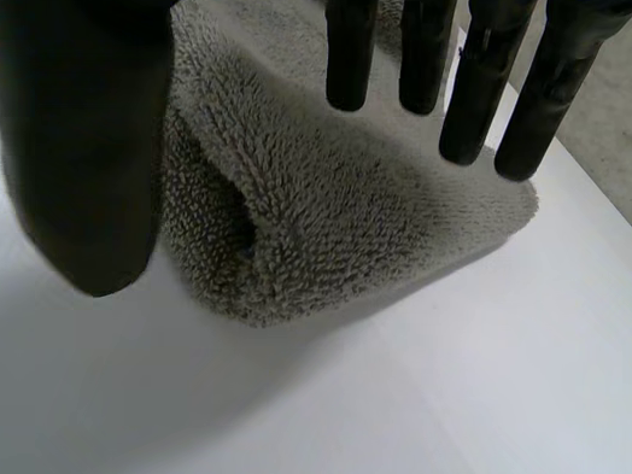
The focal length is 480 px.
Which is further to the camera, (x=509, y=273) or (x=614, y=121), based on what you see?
(x=614, y=121)

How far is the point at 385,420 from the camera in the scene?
24.0cm

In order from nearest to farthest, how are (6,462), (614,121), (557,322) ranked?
(6,462) → (557,322) → (614,121)

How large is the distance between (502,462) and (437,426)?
47 mm

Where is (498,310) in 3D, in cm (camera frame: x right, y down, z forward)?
(13.3, 5.3, 33.8)

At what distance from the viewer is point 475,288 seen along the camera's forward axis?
33.7 centimetres

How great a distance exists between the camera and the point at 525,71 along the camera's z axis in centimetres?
62.5

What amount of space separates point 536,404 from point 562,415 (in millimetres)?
24

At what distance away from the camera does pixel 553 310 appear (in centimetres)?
37.0

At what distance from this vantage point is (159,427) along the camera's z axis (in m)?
0.189

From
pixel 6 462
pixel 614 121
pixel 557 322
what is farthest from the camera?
pixel 614 121

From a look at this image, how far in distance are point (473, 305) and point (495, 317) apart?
2.0 centimetres

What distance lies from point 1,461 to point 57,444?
1.6 centimetres

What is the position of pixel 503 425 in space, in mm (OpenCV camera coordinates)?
(114, 114, 279)

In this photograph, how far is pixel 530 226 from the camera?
0.419 m

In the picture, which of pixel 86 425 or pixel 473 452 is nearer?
pixel 86 425

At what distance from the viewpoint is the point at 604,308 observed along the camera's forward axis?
0.413 m

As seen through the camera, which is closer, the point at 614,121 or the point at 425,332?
the point at 425,332

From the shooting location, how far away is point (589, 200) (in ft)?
1.774

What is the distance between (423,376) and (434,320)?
4.3cm

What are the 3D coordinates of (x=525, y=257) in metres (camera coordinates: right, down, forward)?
(0.175, 0.017, 0.388)

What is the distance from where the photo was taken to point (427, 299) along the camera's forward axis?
0.308 m

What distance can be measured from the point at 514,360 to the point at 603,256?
23.4 cm
